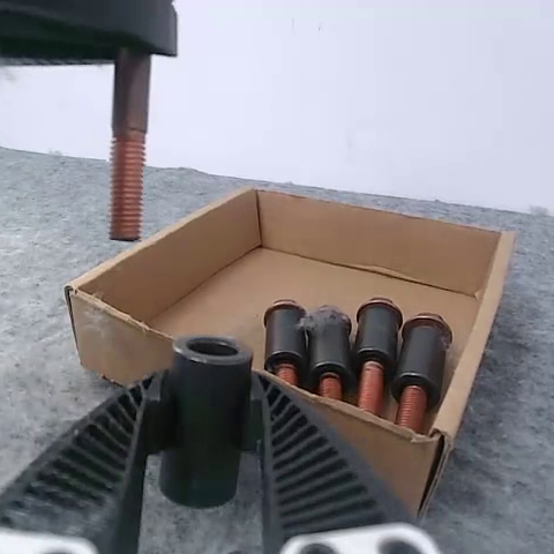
The sleeve — how wide is it in reality, in mm? Answer in JSON. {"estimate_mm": 16}
Estimate the actual length of the sleeve. Measure in mm. Answer in JSON. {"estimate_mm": 37}
Do you think the box or the sleeve is closer to the camera? Answer in JSON. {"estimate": "sleeve"}
